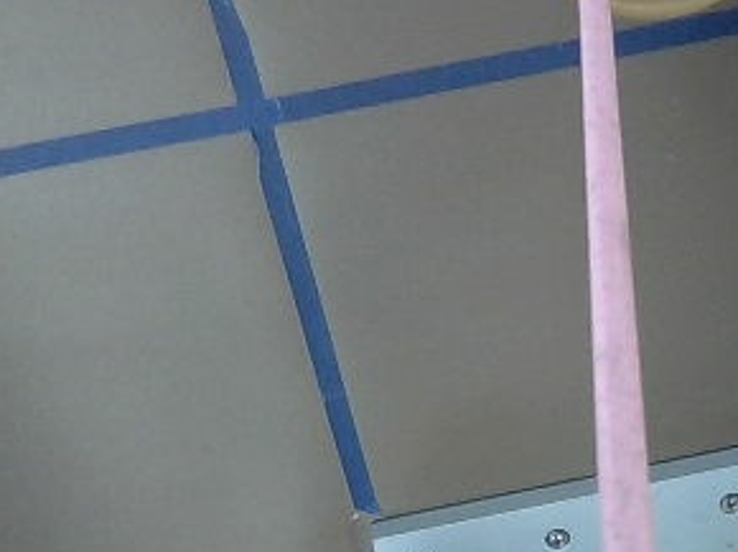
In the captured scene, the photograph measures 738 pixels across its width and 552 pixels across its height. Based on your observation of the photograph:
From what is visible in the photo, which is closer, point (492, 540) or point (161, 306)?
point (161, 306)

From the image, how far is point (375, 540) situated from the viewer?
0.511 metres

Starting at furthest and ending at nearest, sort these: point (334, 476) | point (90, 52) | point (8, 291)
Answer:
point (334, 476) → point (8, 291) → point (90, 52)

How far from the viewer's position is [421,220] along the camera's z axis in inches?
17.98

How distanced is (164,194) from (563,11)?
16.2 cm

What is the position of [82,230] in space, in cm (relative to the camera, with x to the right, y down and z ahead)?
(-10.5, -1.7, 46.3)

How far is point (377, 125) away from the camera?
441 mm

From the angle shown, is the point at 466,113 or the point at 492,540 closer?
the point at 466,113

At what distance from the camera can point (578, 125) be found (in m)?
0.438

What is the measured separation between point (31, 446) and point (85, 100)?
5.97 inches

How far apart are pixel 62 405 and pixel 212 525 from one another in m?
0.082

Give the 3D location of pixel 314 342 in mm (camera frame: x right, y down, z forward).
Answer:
(-21, 27, 481)

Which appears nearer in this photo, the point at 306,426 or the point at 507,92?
the point at 507,92

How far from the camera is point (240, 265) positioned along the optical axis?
468 mm

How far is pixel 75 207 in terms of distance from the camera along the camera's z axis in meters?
0.459

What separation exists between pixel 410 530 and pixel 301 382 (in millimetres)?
83

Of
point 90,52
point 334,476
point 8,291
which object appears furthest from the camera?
point 334,476

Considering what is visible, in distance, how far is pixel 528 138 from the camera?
441 millimetres

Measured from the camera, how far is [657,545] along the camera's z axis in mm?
513

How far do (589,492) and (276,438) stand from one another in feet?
0.445

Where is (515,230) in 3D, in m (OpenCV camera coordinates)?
(0.057, -0.018, 0.458)

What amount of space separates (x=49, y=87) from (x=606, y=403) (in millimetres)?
310

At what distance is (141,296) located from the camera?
47.4 centimetres
